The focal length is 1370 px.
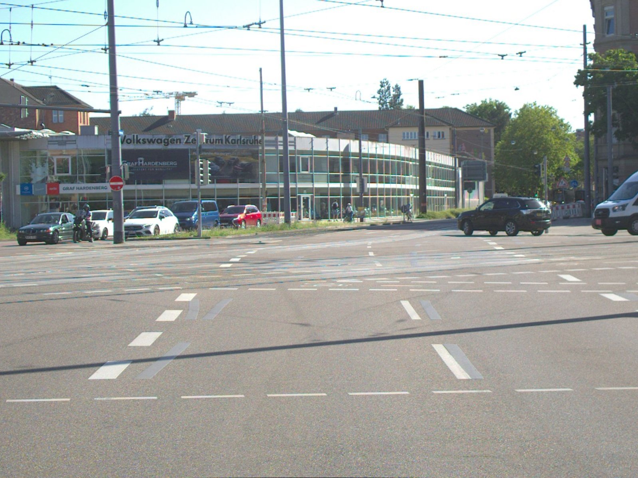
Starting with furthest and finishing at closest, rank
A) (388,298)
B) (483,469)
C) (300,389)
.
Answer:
(388,298) > (300,389) > (483,469)

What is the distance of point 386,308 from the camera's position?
20.0 meters

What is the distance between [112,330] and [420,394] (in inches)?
261

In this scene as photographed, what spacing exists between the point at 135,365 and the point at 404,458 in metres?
5.66

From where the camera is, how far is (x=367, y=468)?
8.17 metres

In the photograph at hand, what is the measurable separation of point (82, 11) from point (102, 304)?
30.5 feet

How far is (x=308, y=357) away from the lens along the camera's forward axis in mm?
14176

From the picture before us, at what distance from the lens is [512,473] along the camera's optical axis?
26.4 ft

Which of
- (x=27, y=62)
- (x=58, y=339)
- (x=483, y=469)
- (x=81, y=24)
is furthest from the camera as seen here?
(x=27, y=62)

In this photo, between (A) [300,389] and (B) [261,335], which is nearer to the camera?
(A) [300,389]

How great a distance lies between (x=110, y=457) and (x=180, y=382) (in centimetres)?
379

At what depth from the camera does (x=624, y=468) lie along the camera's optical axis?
823 centimetres

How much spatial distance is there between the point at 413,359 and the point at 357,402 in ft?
10.4

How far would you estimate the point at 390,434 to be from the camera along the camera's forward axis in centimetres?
946

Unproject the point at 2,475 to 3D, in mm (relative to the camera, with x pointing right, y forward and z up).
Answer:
(-1827, 7872, -1360)

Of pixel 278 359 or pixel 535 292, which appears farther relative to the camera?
pixel 535 292

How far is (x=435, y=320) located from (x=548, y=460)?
991cm

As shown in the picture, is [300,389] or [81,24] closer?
[300,389]

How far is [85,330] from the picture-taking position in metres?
17.1

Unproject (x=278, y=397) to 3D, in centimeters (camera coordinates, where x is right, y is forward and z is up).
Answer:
(-34, 1124, -129)

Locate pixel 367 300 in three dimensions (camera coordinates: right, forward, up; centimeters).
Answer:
(76, 2134, -95)

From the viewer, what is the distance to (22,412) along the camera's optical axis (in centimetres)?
1043

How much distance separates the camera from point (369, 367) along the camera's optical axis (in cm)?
1326
